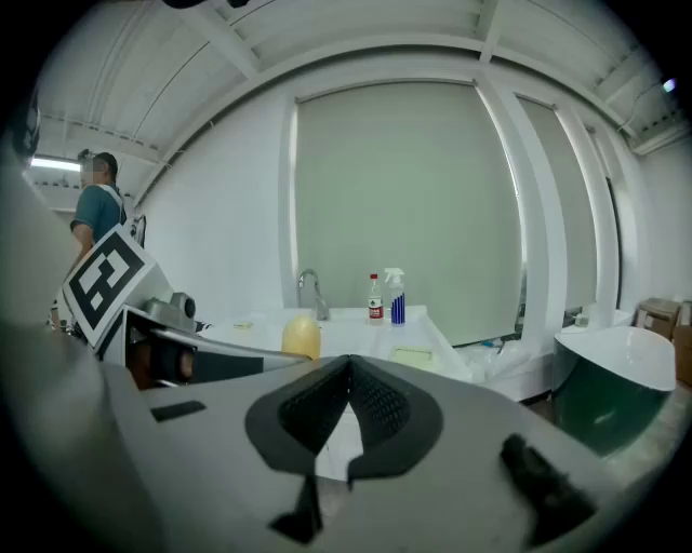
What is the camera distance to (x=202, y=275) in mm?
1041

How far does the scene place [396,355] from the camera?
42.5cm

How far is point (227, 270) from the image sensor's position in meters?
0.979

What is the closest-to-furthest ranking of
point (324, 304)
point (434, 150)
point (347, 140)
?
1. point (324, 304)
2. point (434, 150)
3. point (347, 140)

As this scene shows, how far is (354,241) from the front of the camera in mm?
977

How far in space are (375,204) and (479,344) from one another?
1.145 meters

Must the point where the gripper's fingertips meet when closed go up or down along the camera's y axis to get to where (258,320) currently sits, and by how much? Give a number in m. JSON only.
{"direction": "down", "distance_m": 0.196}

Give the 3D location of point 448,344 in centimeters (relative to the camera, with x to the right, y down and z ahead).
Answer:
(28.3, 19.4, 40.3)

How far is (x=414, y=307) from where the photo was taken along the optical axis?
2.392ft

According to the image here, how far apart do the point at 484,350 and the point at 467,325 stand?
0.629 feet

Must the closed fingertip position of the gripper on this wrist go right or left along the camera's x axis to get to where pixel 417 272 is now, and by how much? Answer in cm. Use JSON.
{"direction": "right", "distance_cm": 42.0}

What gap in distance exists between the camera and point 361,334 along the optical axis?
0.627 metres

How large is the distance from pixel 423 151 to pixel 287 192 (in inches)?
37.26

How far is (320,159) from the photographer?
3.197 feet

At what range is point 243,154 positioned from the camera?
926 millimetres

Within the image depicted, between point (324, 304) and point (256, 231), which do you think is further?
point (256, 231)

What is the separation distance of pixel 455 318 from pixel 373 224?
78.5 centimetres

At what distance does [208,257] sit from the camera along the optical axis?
1.016m

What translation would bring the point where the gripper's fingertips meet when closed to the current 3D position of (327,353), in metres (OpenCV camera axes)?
(-0.067, 0.214, 0.418)

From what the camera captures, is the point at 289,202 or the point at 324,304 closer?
the point at 324,304

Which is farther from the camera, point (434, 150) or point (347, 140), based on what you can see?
point (347, 140)

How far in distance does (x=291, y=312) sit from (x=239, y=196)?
876mm

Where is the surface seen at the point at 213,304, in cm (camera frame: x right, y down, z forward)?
(-103.2, 21.6, 103.0)

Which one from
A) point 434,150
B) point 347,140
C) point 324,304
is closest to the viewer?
point 324,304

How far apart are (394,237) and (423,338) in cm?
62.2

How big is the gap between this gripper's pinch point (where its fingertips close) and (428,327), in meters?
0.558

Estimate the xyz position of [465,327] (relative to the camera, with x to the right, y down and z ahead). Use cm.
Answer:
(75.7, 33.8, 90.0)
